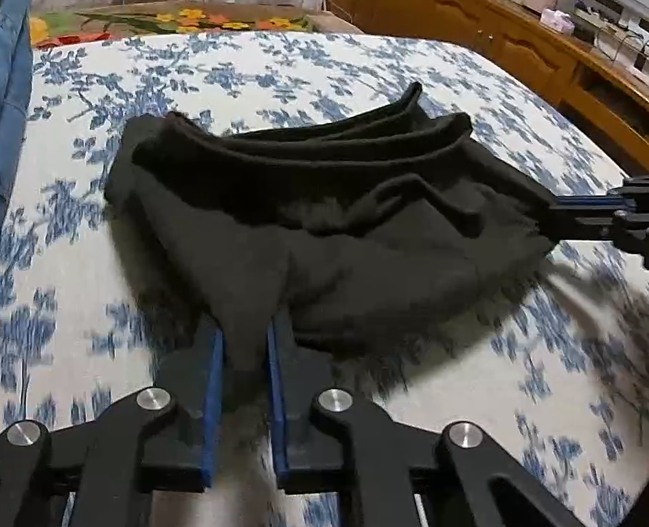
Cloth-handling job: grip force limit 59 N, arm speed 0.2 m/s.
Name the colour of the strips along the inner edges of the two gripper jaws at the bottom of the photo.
Blue
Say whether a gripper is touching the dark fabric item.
Yes
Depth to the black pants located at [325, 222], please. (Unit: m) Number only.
0.162
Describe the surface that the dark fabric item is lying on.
A white cloth with a blue floral pattern
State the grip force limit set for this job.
59 N
